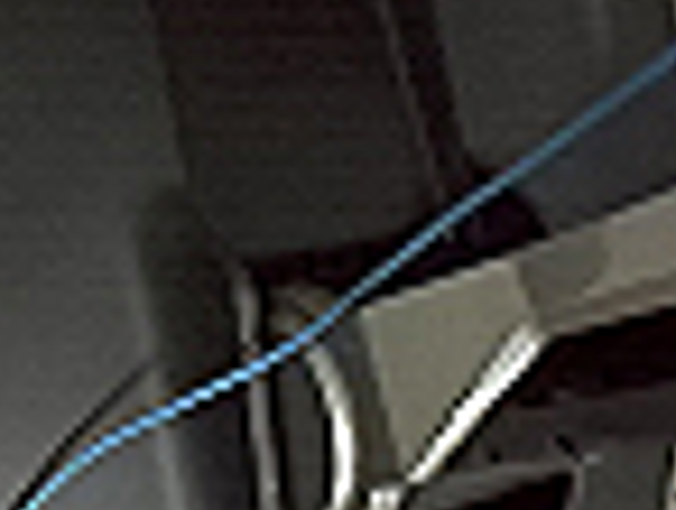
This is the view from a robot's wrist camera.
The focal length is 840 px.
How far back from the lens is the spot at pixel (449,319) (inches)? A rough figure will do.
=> 13 in.
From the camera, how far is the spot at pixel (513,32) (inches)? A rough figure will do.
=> 23 in.
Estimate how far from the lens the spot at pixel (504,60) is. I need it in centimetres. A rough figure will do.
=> 57 cm.
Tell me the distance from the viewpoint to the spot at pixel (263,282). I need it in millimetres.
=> 473 mm.
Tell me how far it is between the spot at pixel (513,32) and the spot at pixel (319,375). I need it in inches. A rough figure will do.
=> 12 in.
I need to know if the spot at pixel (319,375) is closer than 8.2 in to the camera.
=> No.
